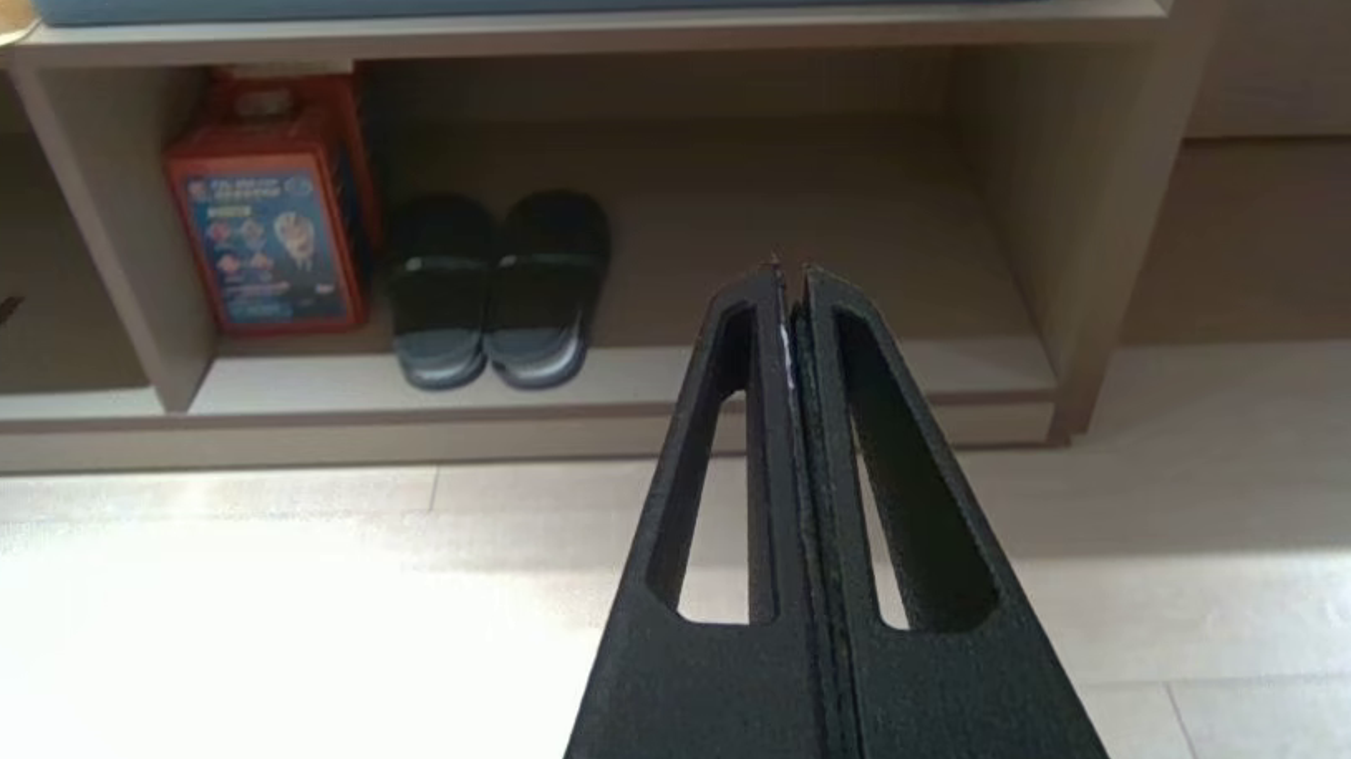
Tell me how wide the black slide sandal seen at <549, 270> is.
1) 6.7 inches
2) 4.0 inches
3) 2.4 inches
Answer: 2)
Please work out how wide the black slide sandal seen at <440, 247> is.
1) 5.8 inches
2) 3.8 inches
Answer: 2)
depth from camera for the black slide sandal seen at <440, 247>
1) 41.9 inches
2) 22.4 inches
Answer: 1)
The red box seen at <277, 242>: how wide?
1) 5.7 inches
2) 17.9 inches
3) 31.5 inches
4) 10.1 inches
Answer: 1)
